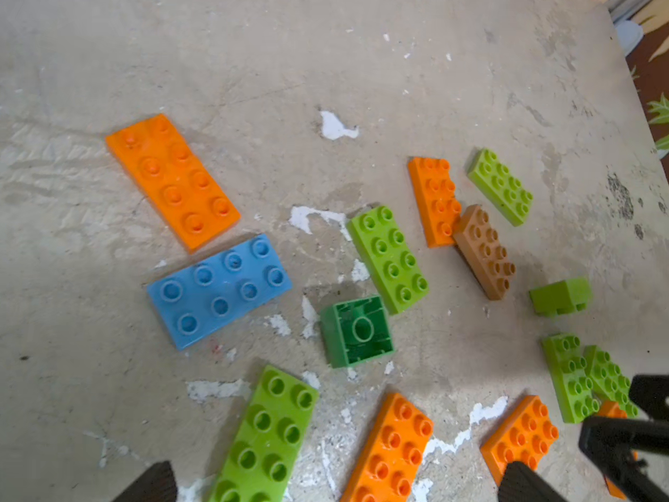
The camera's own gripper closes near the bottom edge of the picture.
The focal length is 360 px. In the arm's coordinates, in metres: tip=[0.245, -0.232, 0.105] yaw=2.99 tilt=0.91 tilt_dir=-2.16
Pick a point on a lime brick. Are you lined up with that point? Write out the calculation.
Lime brick: at (261, 448)
Where the gripper would land if it went straight down: (257, 453)
Gap right in the picture: about 0.002 m
Gap up in the picture: about 0.002 m
Picture right, in the arm's axes = (cos(yaw), sin(yaw)) = (cos(2.99), sin(2.99)) = (-0.989, 0.151)
Picture up, in the arm's axes = (-sin(yaw), cos(yaw)) = (-0.151, -0.989)
Move = gap right * picture right + gap up * picture up = 0.002 * (-0.989, 0.151) + 0.002 * (-0.151, -0.989) = (-0.002, -0.002) m
Goal = tip + move = (0.245, -0.232) + (-0.002, -0.002) = (0.243, -0.234) m
Length of the move = sqrt((-0.002)^2 + (-0.002)^2) = 0.003 m
Lined up (within 0.02 m)? 0.003 < 0.02, so yes
